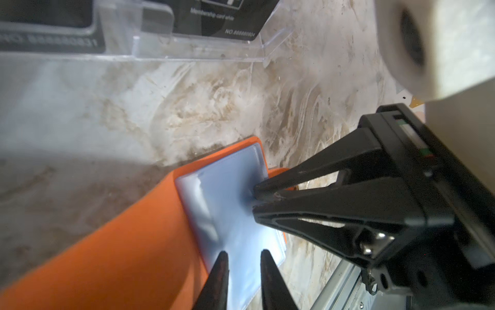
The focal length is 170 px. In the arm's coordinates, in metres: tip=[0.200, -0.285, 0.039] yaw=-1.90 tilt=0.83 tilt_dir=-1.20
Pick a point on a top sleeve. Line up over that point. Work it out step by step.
Top sleeve: pixel (227, 209)
Spot straight below the gripper: (220, 249)
Offset right in the picture ≈ 0.005 m
Offset up in the picture ≈ 0.023 m
Picture right, in the arm's axes = (cos(yaw), sin(yaw)) = (cos(-1.90), sin(-1.90)) = (-0.323, -0.946)
Picture up, in the arm's axes = (-sin(yaw), cos(yaw)) = (0.946, -0.323)
Move = offset right × picture right + offset up × picture up = 0.005 × (-0.323, -0.946) + 0.023 × (0.946, -0.323) = (0.020, -0.012) m
Target = tip + move = (0.200, -0.285) + (0.020, -0.012) = (0.220, -0.297) m
Length of the move = √(0.020² + (-0.012)²) = 0.023 m
Lined up to begin with (within 0.02 m)? 0.023 ≥ 0.02, so no
